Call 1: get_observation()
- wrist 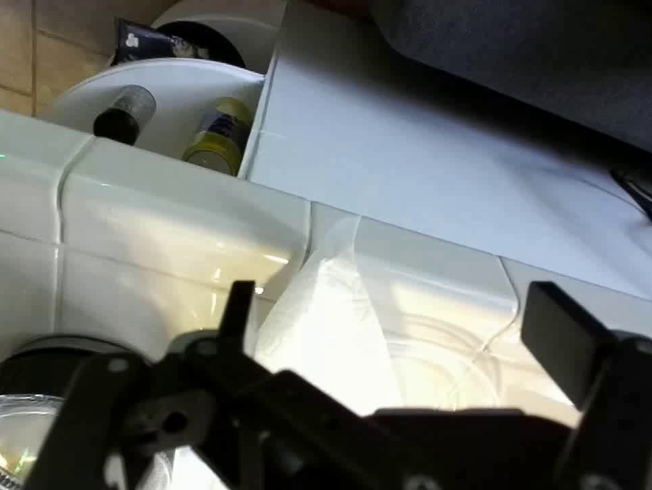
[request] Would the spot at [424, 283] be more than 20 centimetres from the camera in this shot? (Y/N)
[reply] Y
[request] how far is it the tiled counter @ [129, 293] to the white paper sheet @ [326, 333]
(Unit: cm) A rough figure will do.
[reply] 14 centimetres
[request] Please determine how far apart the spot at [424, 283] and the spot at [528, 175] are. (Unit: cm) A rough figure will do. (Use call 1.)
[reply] 30 centimetres
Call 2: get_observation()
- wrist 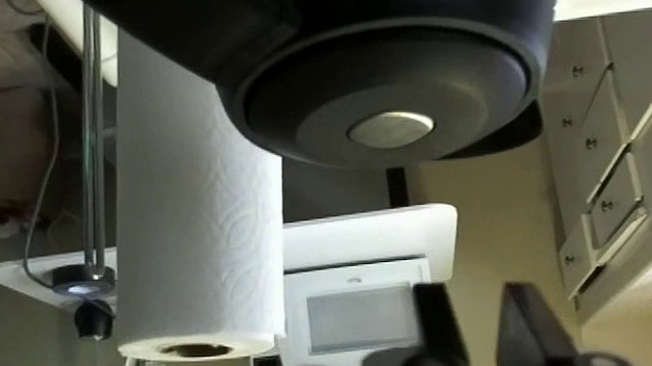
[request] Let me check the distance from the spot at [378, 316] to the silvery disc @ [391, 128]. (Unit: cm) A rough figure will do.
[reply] 198 centimetres
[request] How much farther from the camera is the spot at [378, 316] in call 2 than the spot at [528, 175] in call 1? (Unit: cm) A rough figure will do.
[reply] 161 centimetres
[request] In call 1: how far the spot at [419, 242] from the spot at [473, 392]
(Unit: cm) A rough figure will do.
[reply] 13 centimetres
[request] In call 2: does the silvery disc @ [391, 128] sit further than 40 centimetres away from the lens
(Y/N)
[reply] N
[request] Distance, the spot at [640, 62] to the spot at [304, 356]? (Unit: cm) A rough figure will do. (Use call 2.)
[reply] 117 centimetres
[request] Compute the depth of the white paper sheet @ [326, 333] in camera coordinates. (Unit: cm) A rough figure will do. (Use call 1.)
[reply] 31 centimetres
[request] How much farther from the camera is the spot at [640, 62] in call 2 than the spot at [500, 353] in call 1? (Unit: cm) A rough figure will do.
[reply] 124 centimetres
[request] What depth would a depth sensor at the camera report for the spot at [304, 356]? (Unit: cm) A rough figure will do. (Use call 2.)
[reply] 216 centimetres
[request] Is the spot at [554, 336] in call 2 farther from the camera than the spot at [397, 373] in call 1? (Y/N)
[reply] N
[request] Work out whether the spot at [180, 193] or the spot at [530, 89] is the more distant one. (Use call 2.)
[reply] The spot at [180, 193]
